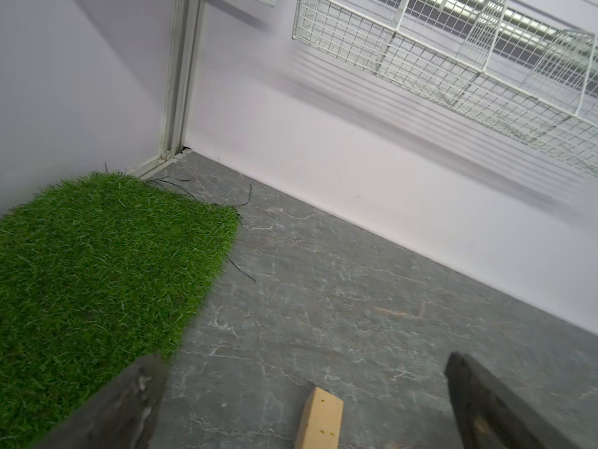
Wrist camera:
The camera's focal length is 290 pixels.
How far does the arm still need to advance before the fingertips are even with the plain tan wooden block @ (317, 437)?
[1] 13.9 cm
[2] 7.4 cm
[2]

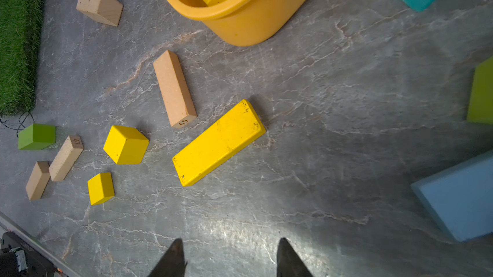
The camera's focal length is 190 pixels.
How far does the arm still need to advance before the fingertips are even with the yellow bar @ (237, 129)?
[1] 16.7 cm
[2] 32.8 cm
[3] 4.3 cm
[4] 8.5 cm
[4]

